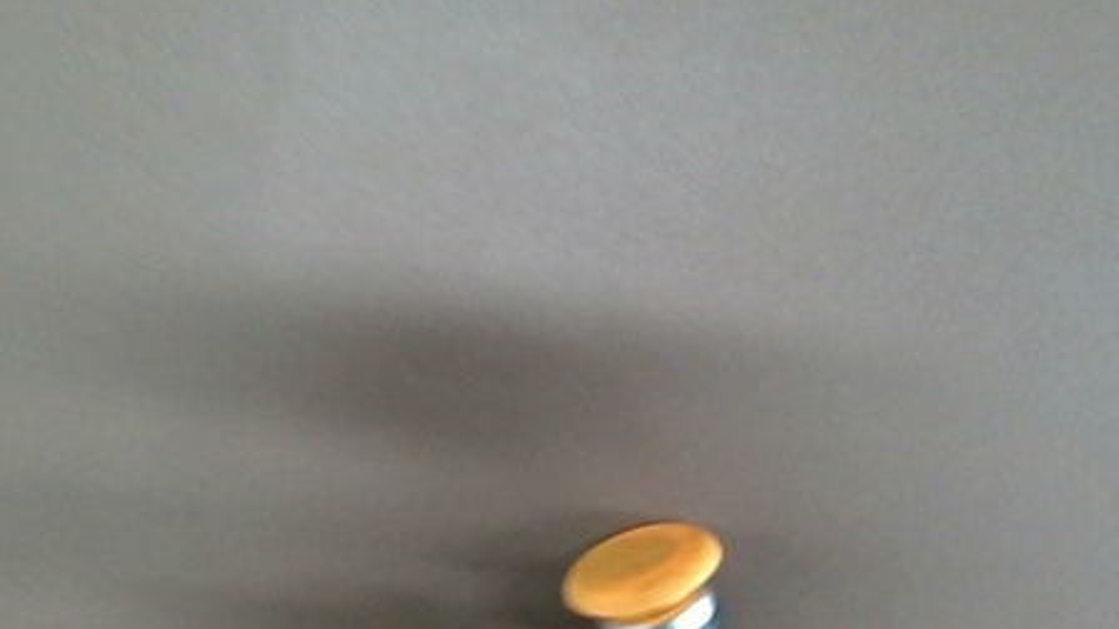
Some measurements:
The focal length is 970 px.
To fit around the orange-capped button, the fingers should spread 36mm.
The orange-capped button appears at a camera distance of 234mm.
